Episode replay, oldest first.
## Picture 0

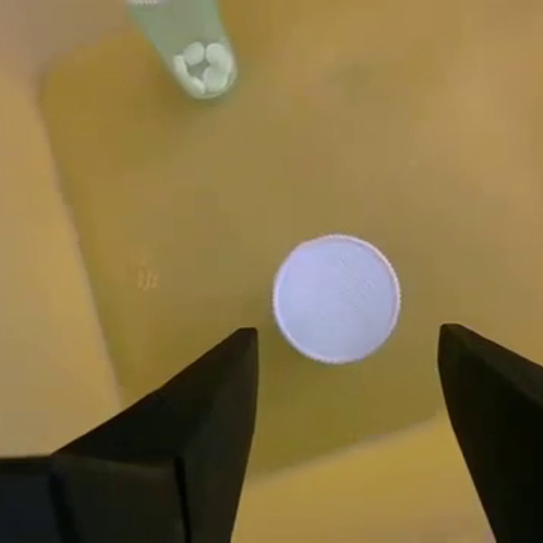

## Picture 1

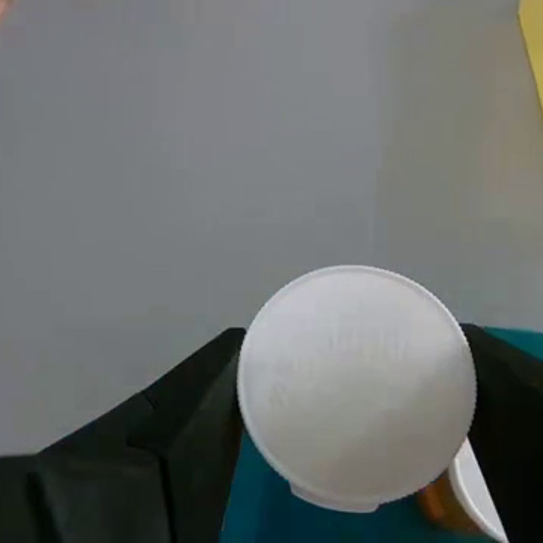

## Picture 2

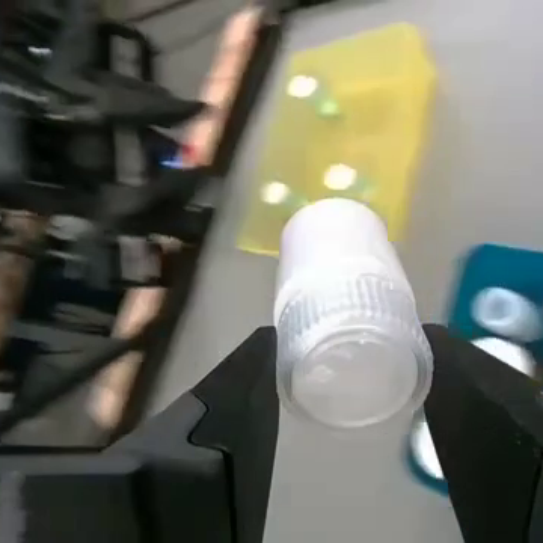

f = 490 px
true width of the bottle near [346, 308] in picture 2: 3.0 centimetres.
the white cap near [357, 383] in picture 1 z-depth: 9.2 centimetres.
